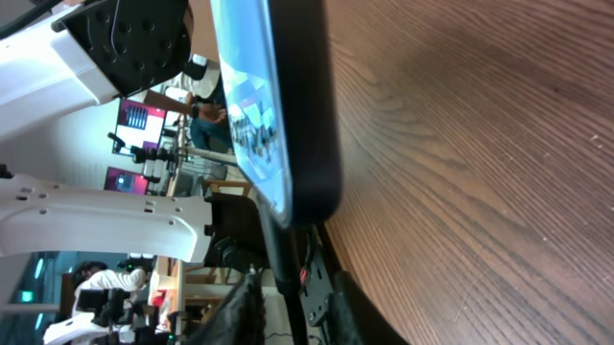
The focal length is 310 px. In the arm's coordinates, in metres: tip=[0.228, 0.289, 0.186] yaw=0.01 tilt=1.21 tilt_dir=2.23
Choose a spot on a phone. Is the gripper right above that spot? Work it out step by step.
Phone: pixel (270, 32)
Where the gripper would land: (578, 297)
Offset right in the picture ≈ 0.061 m, ignoring height (the point only appears left of the landing spot because of the viewpoint)
Offset up in the picture ≈ 0.023 m
Picture right, in the arm's axes = (cos(yaw), sin(yaw)) = (cos(0.01), sin(0.01)) = (1.000, 0.010)
Picture up, in the arm's axes = (-sin(yaw), cos(yaw)) = (-0.010, 1.000)
Move = offset right × picture right + offset up × picture up = 0.061 × (1.000, 0.010) + 0.023 × (-0.010, 1.000) = (0.061, 0.024) m
Target = tip + move = (0.228, 0.289) + (0.061, 0.024) = (0.289, 0.313) m
Distance to move = √(0.061² + 0.024²) = 0.066 m
Lined up (within 0.02 m)? 0.066 ≥ 0.02, so no
